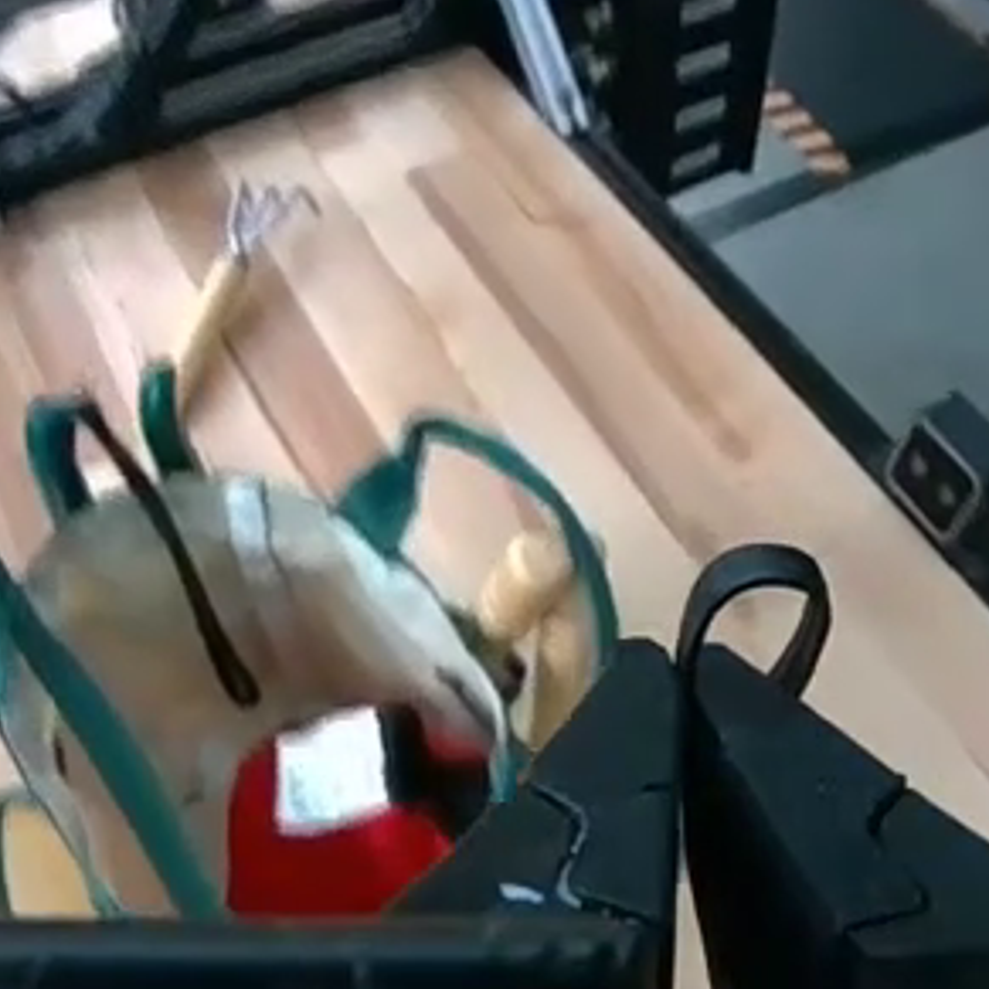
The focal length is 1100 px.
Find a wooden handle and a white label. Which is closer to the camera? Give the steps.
Wooden handle: at (219, 300), depth ≈ 58.5 cm
White label: at (334, 766), depth ≈ 31.2 cm
Compare the depths: 31.2 < 58.5
Closer to the camera: white label
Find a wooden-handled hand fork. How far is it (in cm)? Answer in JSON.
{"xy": [266, 209], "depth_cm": 64.4}
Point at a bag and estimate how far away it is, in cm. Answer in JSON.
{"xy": [219, 613], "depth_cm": 36.9}
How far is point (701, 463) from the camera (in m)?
0.534
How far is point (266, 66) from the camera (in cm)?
71.1
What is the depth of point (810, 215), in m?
2.039
